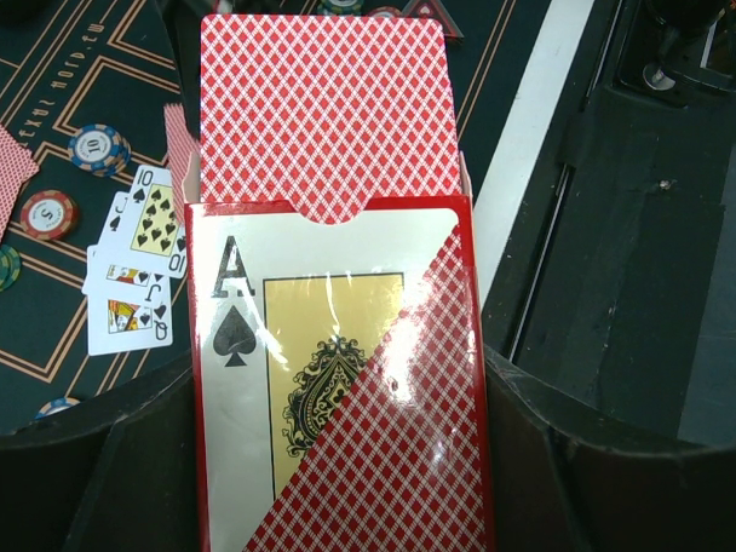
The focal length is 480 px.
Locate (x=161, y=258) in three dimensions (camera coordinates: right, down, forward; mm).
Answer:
(-163, -14, 375)

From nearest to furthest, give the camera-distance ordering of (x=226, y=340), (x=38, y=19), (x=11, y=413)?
(x=226, y=340), (x=11, y=413), (x=38, y=19)

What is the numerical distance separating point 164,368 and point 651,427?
375 mm

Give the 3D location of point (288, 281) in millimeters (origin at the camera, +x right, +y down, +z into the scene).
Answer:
(-17, 1, 104)

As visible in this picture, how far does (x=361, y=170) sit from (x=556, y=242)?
32.2cm

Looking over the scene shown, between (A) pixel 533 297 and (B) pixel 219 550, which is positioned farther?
(A) pixel 533 297

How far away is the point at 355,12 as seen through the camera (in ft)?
1.420

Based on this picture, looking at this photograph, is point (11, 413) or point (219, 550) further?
point (11, 413)

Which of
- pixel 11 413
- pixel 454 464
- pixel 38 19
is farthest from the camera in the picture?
pixel 38 19

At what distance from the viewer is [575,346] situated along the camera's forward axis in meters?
0.371

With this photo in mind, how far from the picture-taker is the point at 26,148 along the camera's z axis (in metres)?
0.394

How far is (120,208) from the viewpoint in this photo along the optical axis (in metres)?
0.384

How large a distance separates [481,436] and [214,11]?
0.301 metres

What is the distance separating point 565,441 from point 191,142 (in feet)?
1.100

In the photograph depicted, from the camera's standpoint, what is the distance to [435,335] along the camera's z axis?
0.105 metres

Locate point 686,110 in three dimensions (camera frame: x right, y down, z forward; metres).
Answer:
(0.289, -0.150, 0.430)

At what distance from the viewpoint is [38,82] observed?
41.0 centimetres

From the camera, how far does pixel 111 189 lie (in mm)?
388

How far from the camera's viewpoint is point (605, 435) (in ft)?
0.231

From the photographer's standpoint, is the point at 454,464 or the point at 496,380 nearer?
the point at 454,464

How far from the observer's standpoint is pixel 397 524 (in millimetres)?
99

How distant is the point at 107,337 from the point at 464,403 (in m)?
0.346
